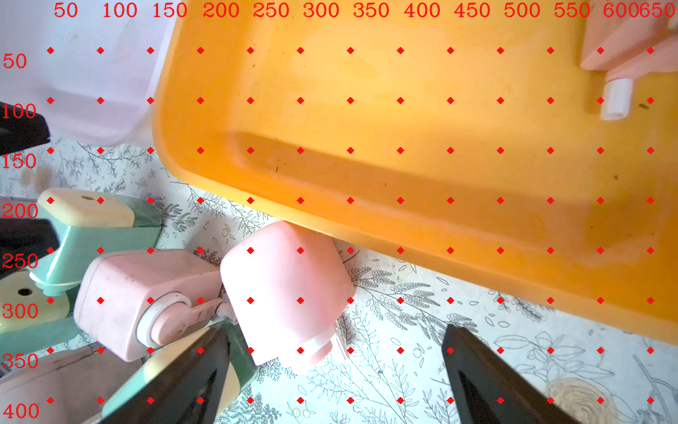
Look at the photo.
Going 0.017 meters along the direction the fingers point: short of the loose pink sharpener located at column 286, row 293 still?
yep
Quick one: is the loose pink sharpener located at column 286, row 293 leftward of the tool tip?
yep
